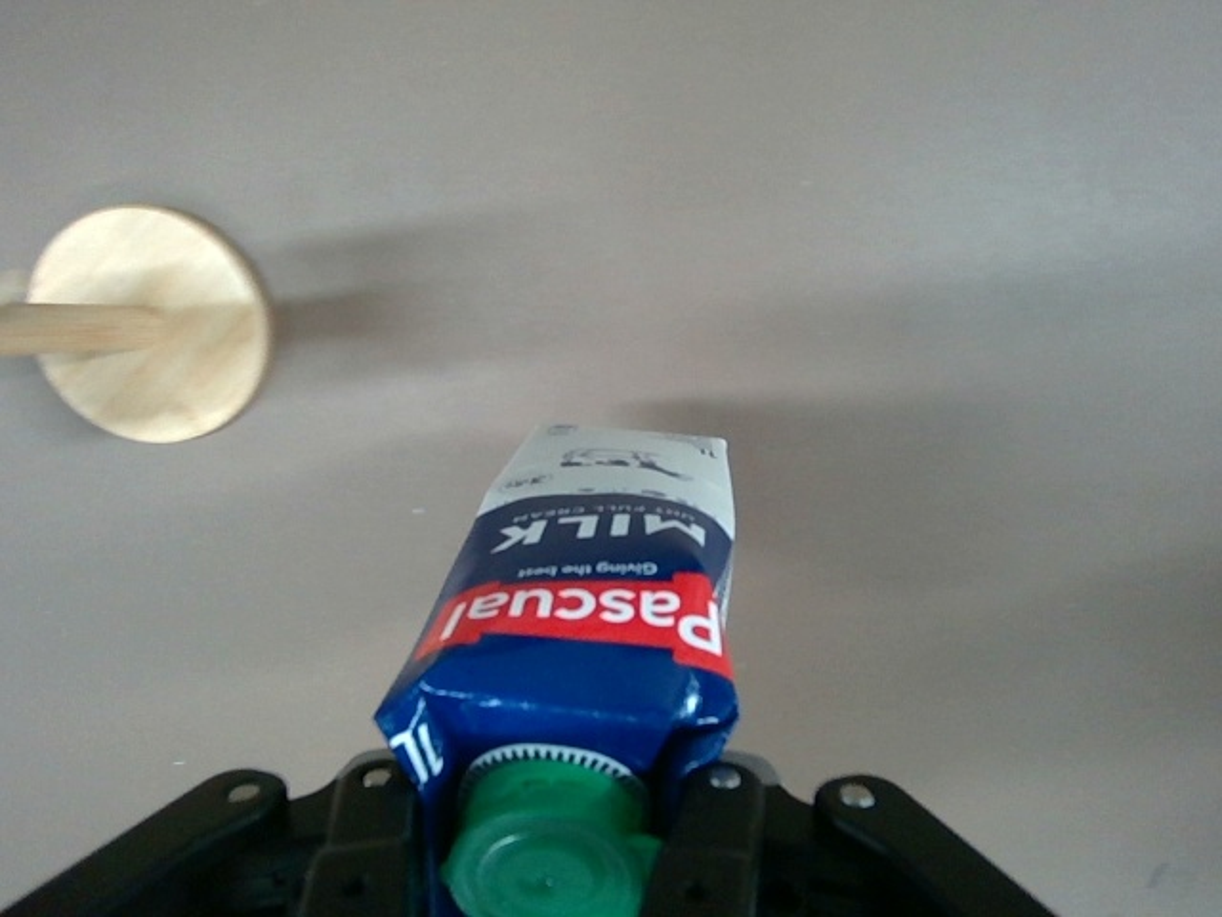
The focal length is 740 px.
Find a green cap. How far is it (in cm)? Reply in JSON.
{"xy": [548, 845], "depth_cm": 11.0}
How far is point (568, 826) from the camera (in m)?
0.109
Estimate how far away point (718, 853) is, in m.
0.091
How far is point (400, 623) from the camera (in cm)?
43.7
